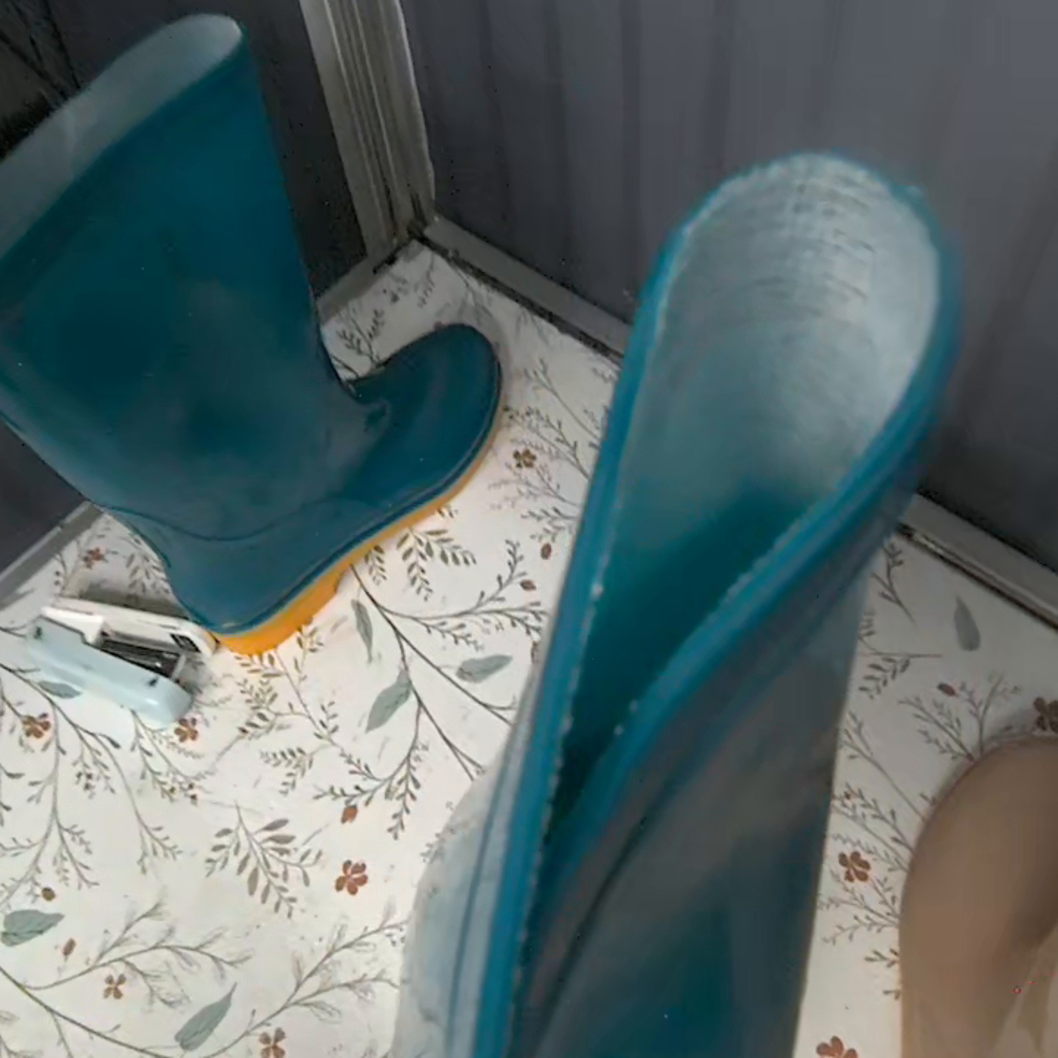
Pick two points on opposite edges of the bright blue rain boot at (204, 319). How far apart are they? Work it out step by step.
Real size ≈ 25.8 cm
Edges: (33, 130), (395, 530)
Size in the image = sqrt((395 - 33)^2 + (530 - 130)^2) = 539 px
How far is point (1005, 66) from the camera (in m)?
0.394
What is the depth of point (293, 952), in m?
0.477
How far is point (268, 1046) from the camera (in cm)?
45.9
